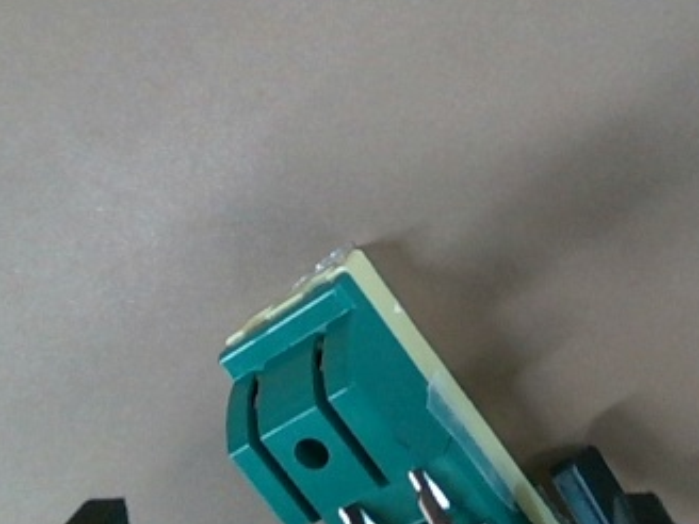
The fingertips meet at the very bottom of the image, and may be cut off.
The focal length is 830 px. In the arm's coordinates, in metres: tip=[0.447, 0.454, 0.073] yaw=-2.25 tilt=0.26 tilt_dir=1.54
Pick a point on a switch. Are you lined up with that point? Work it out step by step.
Switch: at (393, 497)
Where the gripper would land: (424, 394)
Error right in the image ≈ -0.007 m
Error up in the image ≈ -0.025 m
Image right, in the arm's axes = (cos(yaw), sin(yaw)) = (cos(-2.25), sin(-2.25)) = (-0.628, -0.778)
Image up, in the arm's axes = (-sin(yaw), cos(yaw)) = (0.778, -0.628)
Move = error right * image right + error up * image up = -0.007 * (-0.628, -0.778) + (-0.025) * (0.778, -0.628) = (-0.015, 0.021) m
Target = tip + move = (0.447, 0.454) + (-0.015, 0.021) = (0.432, 0.475) m
Length of the move = sqrt((-0.015)^2 + 0.021^2) = 0.026 m
Lined up (within 0.02 m)? 0.026 >= 0.02, so no
